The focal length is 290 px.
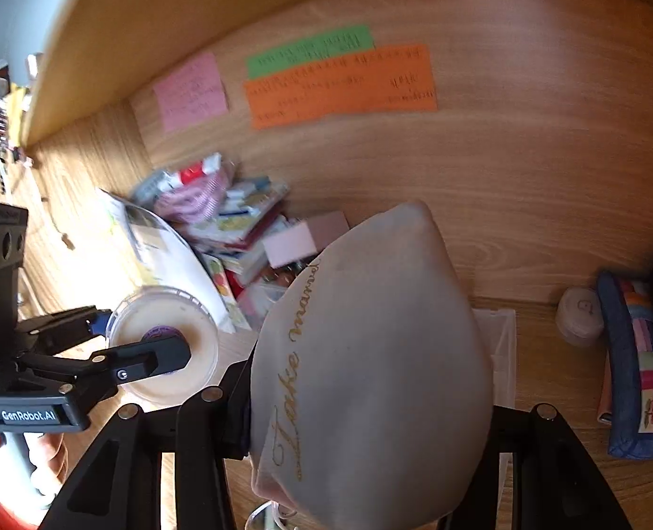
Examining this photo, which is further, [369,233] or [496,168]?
[496,168]

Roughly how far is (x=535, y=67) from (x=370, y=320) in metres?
0.247

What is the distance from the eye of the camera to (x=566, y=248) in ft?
0.728

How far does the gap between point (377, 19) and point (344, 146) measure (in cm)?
13.6

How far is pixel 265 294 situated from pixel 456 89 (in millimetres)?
273

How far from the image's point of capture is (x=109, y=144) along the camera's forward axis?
13.62 inches

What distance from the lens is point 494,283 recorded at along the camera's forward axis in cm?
28.8

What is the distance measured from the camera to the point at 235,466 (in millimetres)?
209

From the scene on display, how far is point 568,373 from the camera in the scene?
0.195m

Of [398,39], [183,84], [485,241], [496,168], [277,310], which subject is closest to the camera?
[277,310]

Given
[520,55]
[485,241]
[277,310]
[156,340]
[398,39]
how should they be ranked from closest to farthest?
[277,310] < [156,340] < [520,55] < [398,39] < [485,241]

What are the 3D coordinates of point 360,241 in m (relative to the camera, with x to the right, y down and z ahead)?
(0.010, -0.007, 0.089)

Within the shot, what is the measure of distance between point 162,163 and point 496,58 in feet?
1.593

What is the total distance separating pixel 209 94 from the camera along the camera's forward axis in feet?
0.985

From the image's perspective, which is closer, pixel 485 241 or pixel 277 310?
pixel 277 310

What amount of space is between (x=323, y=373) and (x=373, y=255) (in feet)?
0.116

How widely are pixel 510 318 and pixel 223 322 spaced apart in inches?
12.54

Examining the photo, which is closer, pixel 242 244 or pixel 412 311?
pixel 412 311

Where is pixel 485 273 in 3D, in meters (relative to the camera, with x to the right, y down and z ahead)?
(0.175, 0.009, 0.288)

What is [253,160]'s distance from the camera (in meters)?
0.340

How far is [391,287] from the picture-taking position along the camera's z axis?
7.0 cm

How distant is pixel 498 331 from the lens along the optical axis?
0.201 metres

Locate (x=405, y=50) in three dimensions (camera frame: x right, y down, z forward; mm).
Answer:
(66, -183, 191)
